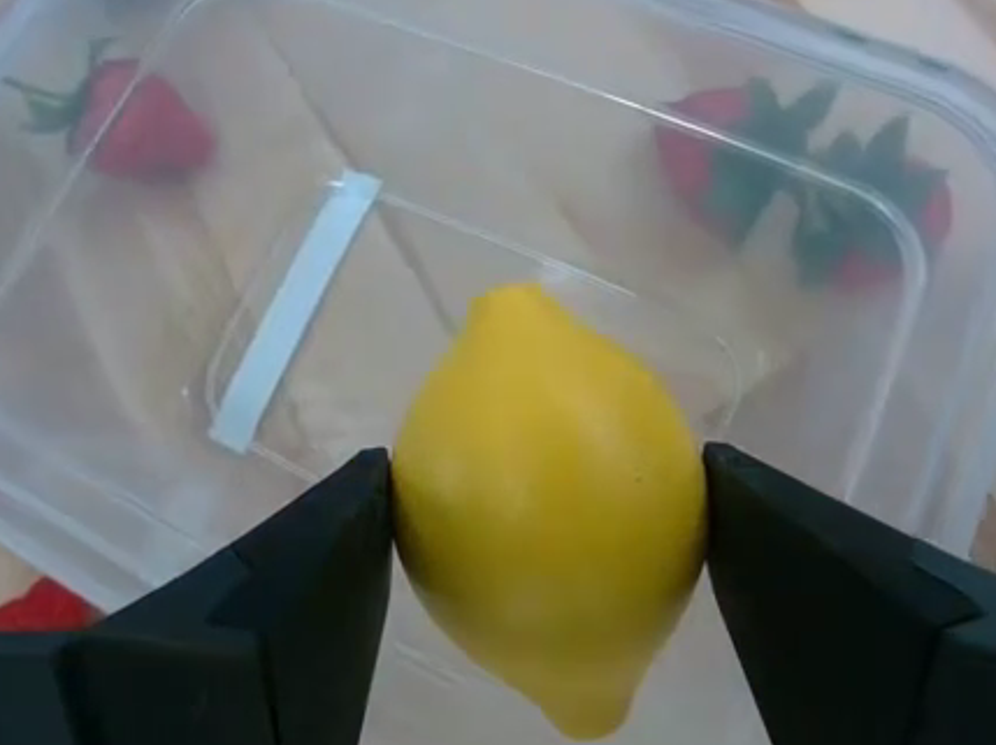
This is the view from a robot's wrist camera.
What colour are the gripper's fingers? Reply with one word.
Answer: Black
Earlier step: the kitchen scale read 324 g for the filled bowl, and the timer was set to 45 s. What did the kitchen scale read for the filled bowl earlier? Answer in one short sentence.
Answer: The scale read 324 g.
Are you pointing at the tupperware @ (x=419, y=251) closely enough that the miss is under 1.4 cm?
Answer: no
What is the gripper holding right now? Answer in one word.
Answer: Lemon
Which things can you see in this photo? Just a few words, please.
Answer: Lemon, strawberries, clear plastic container, black gripper fingers
